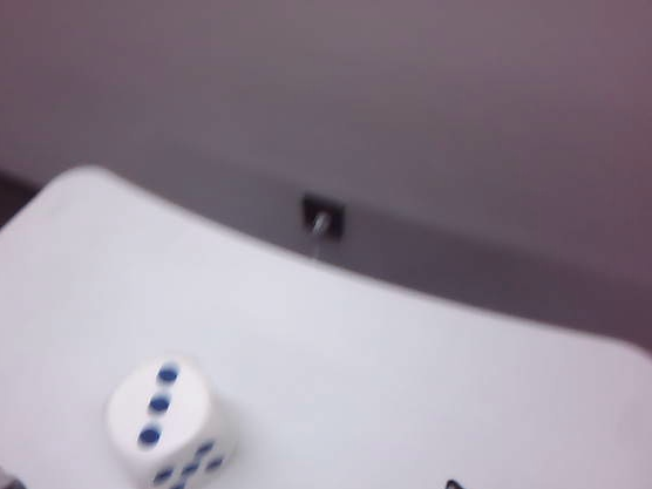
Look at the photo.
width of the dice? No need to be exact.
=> About 0.08 m
